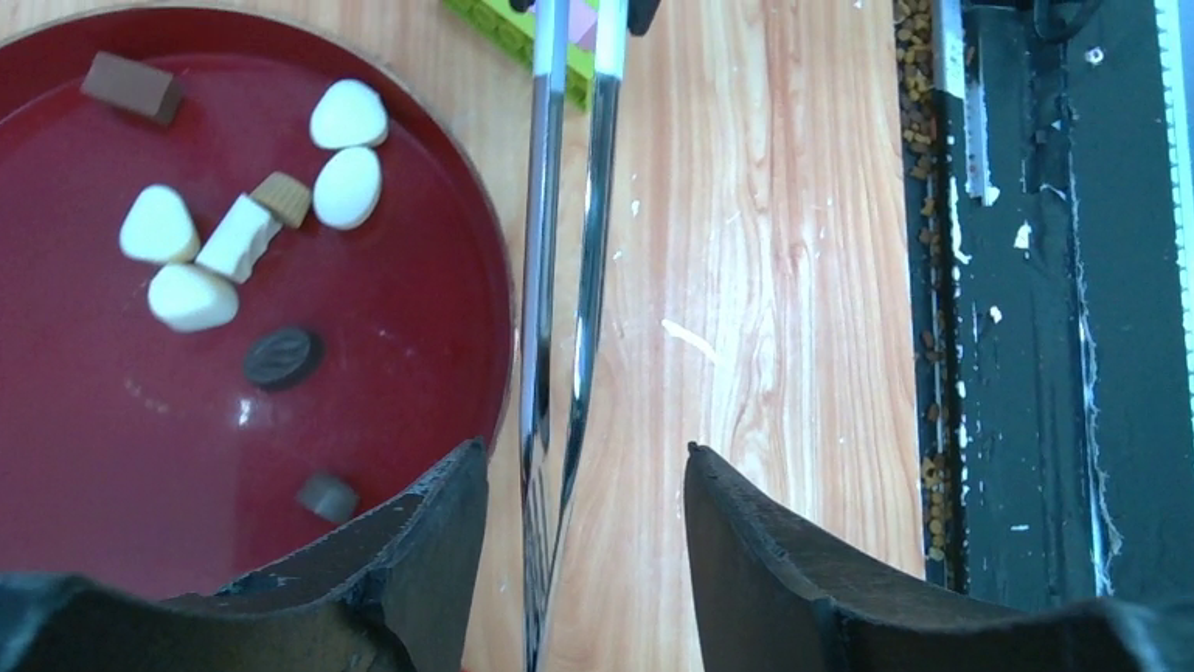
Tell me the distance between the brown block located at (131, 86) and the round red plate located at (61, 419). Tell me briefly.
approx 6.1 inches
Ignore everything else; how wide is the brown block located at (131, 86)? Tell me briefly.
Maybe 0.9 inches.
For this image, determine the depth of the brown block located at (131, 86). Answer in a sentence.
The camera is 12.0 inches from the brown block located at (131, 86).
